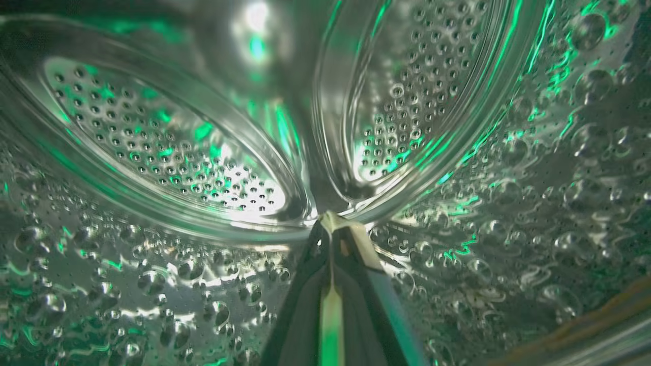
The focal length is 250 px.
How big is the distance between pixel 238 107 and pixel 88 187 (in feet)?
0.660

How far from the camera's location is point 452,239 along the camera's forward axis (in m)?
0.265

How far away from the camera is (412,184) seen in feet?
1.127

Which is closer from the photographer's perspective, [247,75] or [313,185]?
[247,75]

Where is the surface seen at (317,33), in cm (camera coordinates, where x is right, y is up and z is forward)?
(-0.8, 14.5, 22.8)

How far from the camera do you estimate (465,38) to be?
25.3cm

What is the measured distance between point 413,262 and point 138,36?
1.151ft

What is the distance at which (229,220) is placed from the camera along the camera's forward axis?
0.367 meters

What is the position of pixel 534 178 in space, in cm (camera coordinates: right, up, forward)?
(18.2, 1.2, 21.5)

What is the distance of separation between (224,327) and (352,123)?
26.6cm

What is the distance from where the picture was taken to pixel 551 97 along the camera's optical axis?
0.209 meters

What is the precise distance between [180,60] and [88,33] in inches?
3.18

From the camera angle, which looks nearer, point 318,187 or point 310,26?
point 310,26

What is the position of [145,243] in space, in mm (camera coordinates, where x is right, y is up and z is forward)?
(-214, -61, 291)

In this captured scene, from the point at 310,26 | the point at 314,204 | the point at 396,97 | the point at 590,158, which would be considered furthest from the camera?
the point at 314,204

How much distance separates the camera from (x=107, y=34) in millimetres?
214

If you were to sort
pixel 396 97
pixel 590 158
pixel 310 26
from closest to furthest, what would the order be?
pixel 590 158 → pixel 310 26 → pixel 396 97

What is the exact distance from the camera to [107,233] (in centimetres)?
26.7

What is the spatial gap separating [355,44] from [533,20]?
16.1 centimetres

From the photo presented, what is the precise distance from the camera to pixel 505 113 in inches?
10.00

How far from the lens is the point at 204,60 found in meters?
0.231

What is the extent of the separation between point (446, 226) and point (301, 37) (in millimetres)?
244

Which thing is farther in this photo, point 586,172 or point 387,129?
point 387,129
